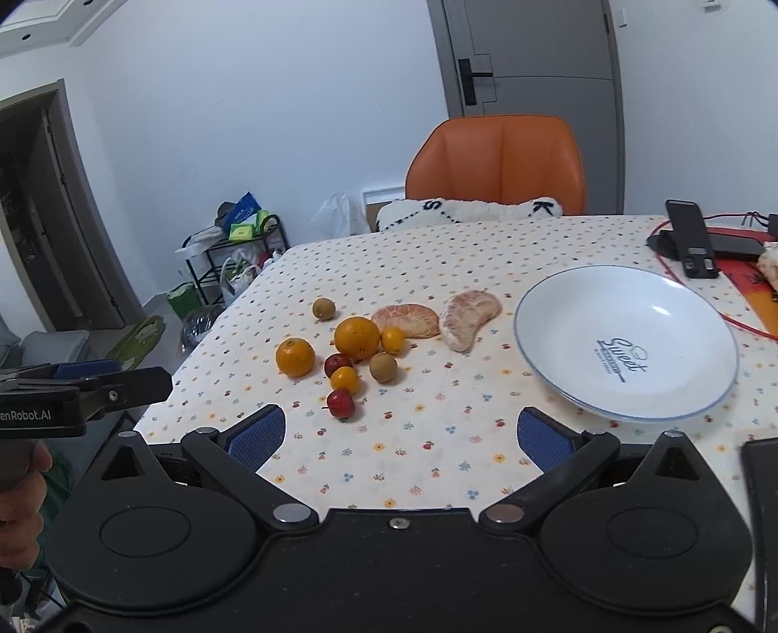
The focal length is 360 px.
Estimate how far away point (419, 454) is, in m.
0.250
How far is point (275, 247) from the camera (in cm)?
195.7
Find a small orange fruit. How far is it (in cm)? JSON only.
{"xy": [295, 357], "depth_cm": 33.4}
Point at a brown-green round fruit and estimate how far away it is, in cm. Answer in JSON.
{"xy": [382, 363], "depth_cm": 31.0}
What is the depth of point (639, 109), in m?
1.150
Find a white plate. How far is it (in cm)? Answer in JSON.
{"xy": [627, 344], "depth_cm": 28.6}
